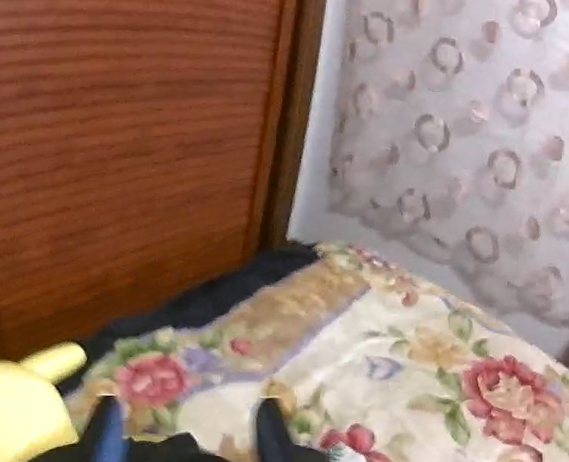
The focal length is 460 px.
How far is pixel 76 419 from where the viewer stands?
53.7cm

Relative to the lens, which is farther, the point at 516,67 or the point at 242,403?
the point at 516,67

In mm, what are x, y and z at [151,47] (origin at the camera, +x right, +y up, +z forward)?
(-210, 317, 721)

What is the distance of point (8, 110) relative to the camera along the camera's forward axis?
1.820 feet

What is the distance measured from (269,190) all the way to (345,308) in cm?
34.7

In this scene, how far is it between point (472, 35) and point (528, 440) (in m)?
1.412

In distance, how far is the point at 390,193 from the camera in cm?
194.9

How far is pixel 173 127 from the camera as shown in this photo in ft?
2.729

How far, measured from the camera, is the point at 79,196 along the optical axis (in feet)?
2.342

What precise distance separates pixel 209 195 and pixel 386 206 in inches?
45.60

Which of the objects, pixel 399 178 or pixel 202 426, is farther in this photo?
pixel 399 178

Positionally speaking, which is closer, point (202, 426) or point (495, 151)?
point (202, 426)

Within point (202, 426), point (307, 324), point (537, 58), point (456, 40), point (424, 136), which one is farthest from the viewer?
point (424, 136)

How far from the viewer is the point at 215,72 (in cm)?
86.1

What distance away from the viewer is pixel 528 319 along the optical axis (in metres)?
1.671

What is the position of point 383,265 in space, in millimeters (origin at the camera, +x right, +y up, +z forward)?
(269, -86, 1230)

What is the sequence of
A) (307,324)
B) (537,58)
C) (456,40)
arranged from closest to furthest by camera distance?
(307,324)
(537,58)
(456,40)

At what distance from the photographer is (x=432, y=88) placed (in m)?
1.724

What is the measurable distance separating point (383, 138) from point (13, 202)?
1575mm

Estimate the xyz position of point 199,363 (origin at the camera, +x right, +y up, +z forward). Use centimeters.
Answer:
(-13.6, -21.5, 72.2)

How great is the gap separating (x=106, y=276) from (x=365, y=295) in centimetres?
58.9

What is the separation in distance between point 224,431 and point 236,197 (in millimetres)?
572

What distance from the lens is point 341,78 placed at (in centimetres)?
194.8
